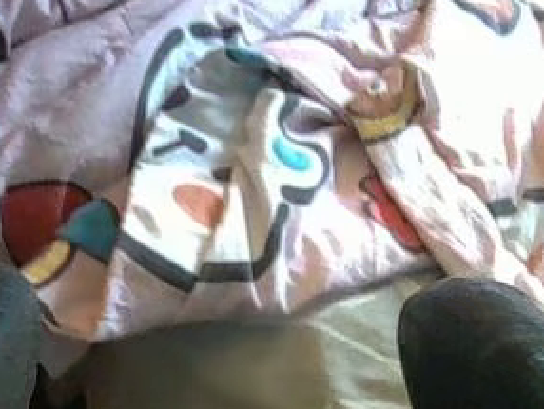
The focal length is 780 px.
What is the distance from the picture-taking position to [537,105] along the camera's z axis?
0.56 m

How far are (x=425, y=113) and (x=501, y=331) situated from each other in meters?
0.44

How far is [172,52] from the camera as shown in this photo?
1.658 ft

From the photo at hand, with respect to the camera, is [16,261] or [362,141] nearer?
[16,261]

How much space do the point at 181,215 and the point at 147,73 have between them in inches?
4.60

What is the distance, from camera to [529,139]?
20.65 inches

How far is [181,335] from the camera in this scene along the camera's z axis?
435mm

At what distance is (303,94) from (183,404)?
0.686ft

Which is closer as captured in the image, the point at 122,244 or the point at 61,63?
the point at 122,244

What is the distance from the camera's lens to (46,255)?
402 millimetres

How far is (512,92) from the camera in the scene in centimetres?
57.1

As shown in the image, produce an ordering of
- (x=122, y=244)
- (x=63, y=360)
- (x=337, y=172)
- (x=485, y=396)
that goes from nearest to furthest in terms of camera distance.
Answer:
(x=485, y=396) < (x=122, y=244) < (x=63, y=360) < (x=337, y=172)

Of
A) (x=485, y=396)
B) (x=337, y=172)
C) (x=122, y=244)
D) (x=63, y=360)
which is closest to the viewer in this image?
(x=485, y=396)

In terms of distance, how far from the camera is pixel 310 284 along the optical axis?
1.387 ft

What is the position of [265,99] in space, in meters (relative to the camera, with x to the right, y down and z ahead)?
(-0.006, -0.063, 0.483)

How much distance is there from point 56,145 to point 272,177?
0.418 ft

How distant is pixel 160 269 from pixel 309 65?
18.7cm

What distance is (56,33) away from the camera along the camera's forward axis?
0.51 m

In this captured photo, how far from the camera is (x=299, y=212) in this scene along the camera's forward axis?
0.44m

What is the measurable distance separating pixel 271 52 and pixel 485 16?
7.61 inches

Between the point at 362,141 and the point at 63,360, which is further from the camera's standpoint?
the point at 362,141

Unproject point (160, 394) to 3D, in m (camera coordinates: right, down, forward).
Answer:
(-0.067, 0.115, 0.453)

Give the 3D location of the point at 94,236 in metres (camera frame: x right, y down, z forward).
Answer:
(-0.097, 0.018, 0.411)
